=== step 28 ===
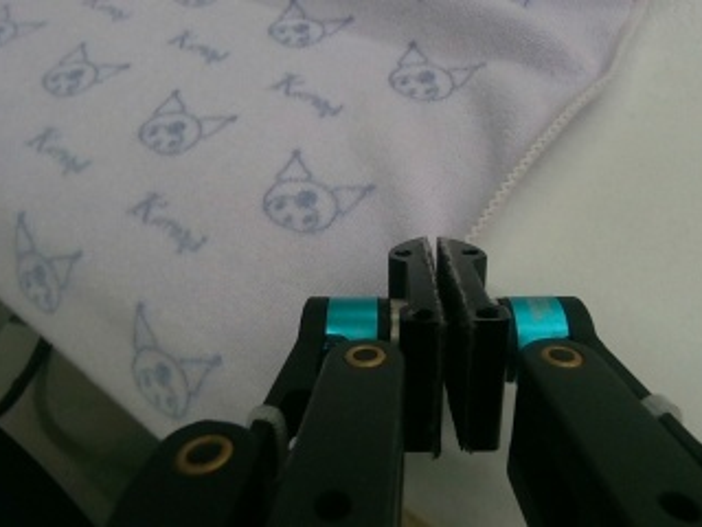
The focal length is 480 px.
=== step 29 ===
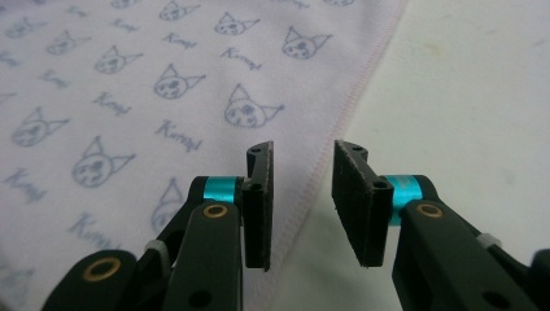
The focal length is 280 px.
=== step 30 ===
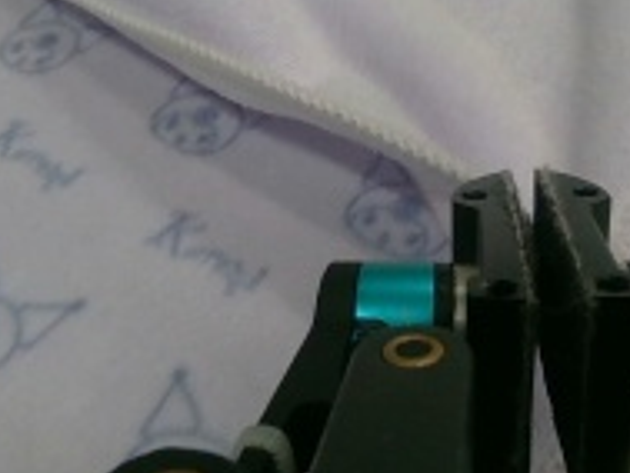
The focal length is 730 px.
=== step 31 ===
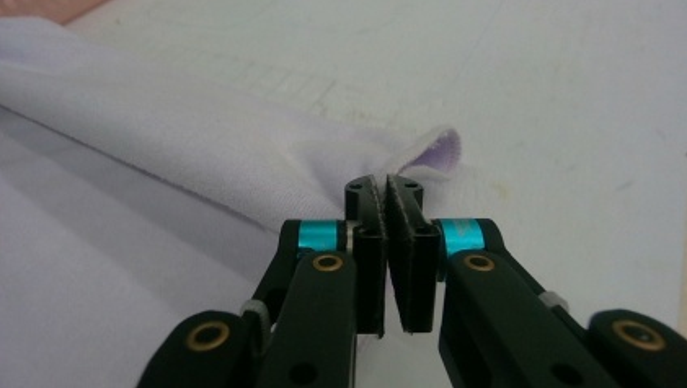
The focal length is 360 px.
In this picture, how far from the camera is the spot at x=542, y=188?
roughly 6.6 inches
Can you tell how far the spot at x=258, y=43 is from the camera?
roughly 11.7 inches
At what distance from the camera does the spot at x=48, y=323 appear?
roughly 6.5 inches
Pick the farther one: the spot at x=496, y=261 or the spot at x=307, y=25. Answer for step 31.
the spot at x=307, y=25
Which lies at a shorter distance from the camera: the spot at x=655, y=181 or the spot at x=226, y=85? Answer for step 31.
the spot at x=655, y=181
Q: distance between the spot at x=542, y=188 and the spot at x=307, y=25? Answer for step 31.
roughly 9.2 inches
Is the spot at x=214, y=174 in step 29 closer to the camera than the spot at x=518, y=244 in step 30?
no
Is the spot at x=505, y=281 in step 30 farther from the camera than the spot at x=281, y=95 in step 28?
no
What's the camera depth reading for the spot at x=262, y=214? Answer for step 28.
roughly 5.7 inches
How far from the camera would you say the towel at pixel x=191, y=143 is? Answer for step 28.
roughly 6.7 inches
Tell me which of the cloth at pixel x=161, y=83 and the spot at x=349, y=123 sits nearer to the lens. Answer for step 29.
the spot at x=349, y=123
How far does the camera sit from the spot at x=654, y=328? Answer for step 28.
roughly 4.3 inches
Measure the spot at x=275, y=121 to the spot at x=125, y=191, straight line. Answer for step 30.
roughly 1.4 inches
